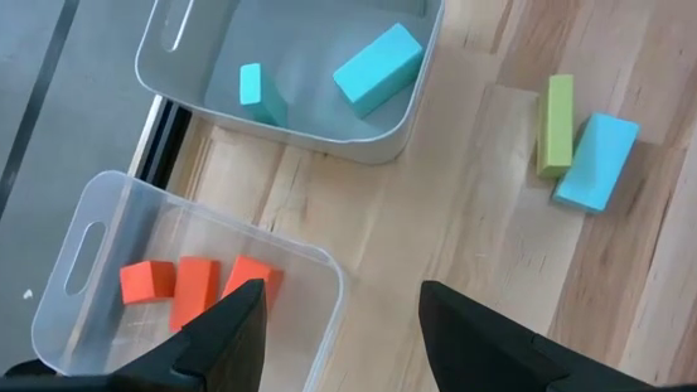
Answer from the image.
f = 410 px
Operator: In image pixels, stepping by dx = x of the red-orange block at x=146, y=276 minus x of the light blue bar block at x=261, y=100 moves you which way, left or right?
Robot: left
Operator: Which edge of the image, left or right, should be trimmed inward to remove the red-orange block at x=146, y=276 while keeping the light blue bar block at x=261, y=100?
Robot: left
Operator: If paint floods the photo upward from the bottom, does the light blue bar block at x=261, y=100 stay clear of it longer than the red-orange block at x=146, y=276?
Robot: yes
